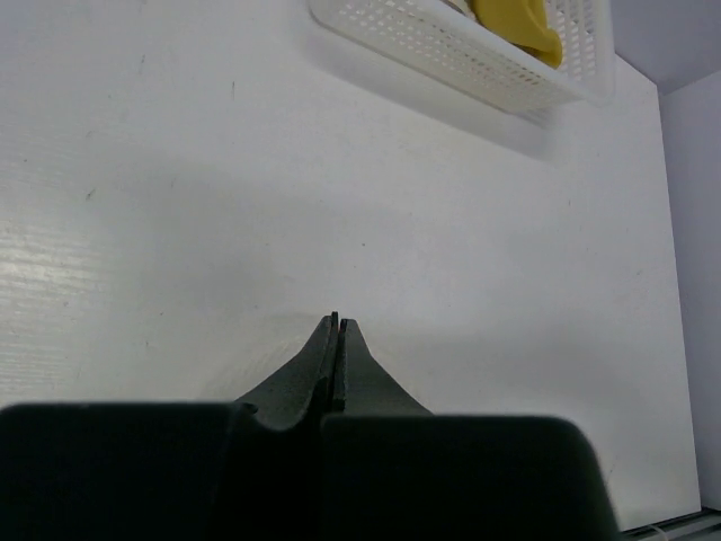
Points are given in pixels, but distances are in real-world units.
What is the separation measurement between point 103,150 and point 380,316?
0.788 feet

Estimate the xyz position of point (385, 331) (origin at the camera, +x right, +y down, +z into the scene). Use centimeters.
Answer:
(2.3, 5.1, 38.4)

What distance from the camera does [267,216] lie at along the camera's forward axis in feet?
1.117

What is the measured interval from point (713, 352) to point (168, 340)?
2.599ft

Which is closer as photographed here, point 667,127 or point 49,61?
point 49,61

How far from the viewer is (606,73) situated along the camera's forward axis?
46.2 cm

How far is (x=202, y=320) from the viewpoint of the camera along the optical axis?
0.303 meters

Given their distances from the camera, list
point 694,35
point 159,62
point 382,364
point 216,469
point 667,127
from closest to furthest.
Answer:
point 216,469 → point 159,62 → point 382,364 → point 694,35 → point 667,127

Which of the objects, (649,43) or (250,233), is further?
(649,43)

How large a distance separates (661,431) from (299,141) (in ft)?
2.062

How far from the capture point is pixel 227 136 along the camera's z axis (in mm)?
332

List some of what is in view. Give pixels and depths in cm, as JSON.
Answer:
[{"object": "basket", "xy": [439, 51], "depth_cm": 40.0}]

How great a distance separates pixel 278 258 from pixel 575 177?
44.2cm

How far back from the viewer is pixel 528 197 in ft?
1.715

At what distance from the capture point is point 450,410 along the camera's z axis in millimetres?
409

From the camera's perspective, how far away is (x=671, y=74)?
750 mm

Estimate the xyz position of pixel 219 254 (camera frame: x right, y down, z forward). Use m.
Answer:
(-0.100, -0.014, 0.316)

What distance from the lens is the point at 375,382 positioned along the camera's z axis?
3.55 inches
